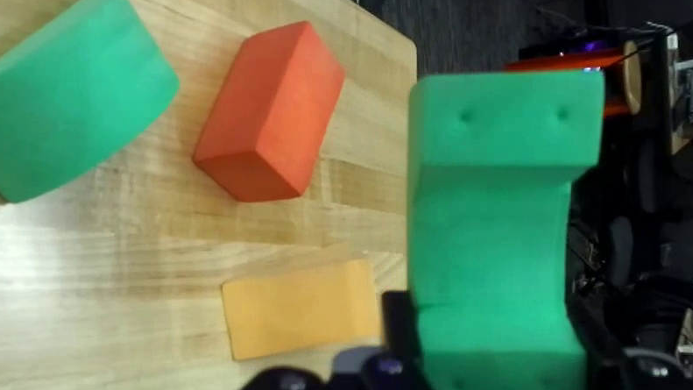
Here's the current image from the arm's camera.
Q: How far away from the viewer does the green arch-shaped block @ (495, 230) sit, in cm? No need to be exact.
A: Roughly 15 centimeters from the viewpoint.
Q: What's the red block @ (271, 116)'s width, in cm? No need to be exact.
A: Probably around 5 centimeters.
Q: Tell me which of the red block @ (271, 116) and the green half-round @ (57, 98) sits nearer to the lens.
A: The green half-round is the nearer one.
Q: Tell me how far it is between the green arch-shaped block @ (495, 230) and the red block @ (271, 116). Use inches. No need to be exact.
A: Close to 6 inches.
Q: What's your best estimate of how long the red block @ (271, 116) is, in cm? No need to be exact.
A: That's around 8 centimeters.
